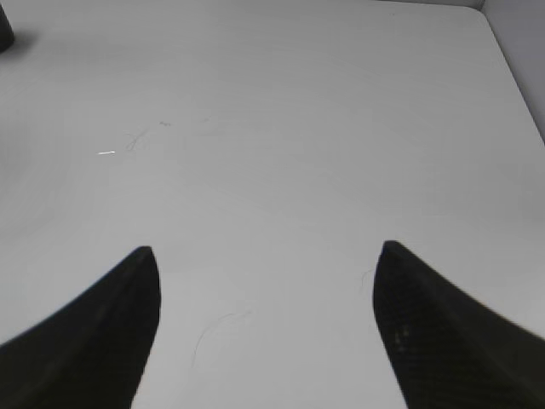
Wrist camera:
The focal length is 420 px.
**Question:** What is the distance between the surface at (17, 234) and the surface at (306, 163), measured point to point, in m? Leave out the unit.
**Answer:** 0.262

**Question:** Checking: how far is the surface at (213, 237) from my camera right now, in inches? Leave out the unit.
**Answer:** 14.1

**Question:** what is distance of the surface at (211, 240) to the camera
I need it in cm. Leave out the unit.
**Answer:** 35.6

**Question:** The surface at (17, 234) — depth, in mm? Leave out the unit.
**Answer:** 353

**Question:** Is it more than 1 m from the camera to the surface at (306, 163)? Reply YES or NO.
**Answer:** NO

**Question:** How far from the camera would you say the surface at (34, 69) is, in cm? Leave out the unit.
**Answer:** 48.6

